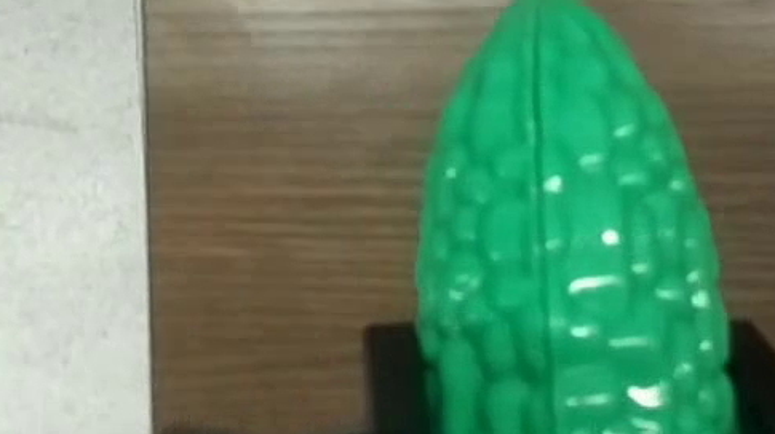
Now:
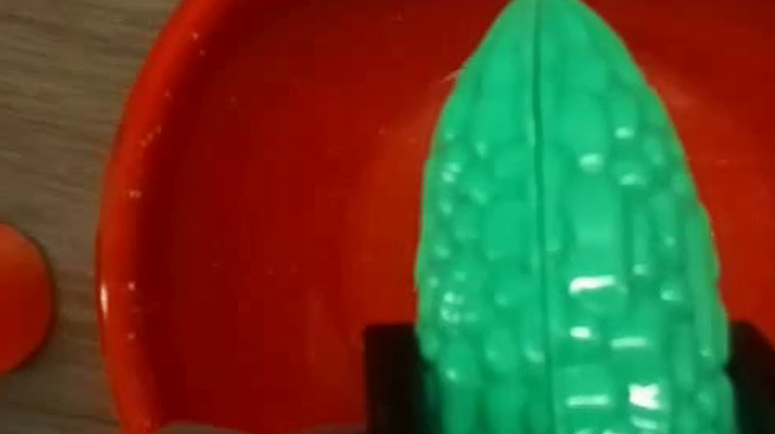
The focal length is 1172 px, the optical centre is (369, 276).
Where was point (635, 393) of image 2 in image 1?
moved
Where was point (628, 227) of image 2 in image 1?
moved
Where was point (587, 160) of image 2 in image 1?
moved
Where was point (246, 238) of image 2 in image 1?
out of view
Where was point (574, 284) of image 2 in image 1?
moved
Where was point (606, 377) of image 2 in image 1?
moved
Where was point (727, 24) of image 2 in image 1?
out of view
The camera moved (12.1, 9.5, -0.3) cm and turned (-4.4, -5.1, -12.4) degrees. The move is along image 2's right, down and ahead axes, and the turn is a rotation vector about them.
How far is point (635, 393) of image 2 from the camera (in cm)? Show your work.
Same point in image 1: it moved, so can't triangulate
Depth ≈ 14.6 cm
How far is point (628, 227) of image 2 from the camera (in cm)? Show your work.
Same point in image 1: it moved, so can't triangulate
Depth ≈ 15.4 cm
